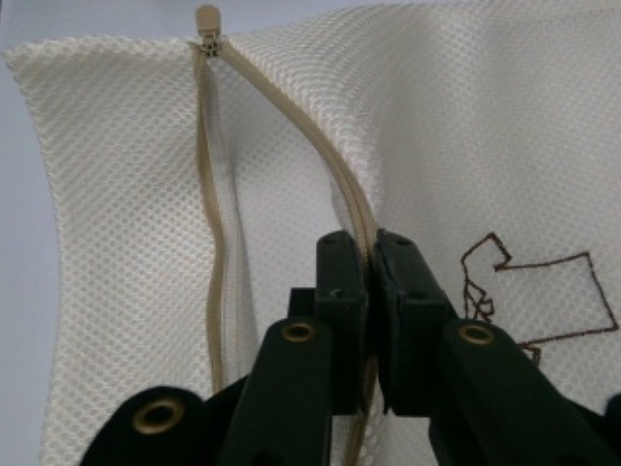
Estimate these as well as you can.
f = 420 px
What distance is there between the spot at pixel [86, 296] and the spot at pixel [220, 169] in inches? Round it.

roughly 3 in

How far does the camera sit from the spot at pixel [326, 129] in inches? Round it.

5 in from the camera.

Compute the depth of the spot at pixel [86, 296] in camera coordinates. Report lengths in inches. Round it.

About 7 in from the camera.

